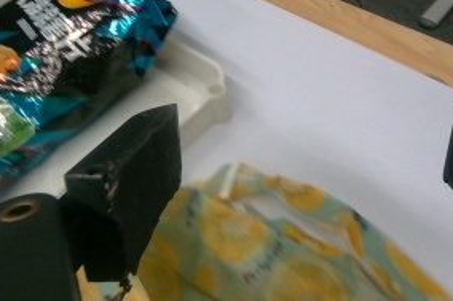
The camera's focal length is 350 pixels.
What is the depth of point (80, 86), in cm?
28.1
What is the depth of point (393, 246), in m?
0.217
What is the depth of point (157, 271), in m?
0.213
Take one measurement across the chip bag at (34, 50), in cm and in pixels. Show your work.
Real size ≈ 12.4 cm
Endpoints: (0, 8), (90, 119)
Apparent size = √((90 - 0)² + (119 - 8)²) = 143 px
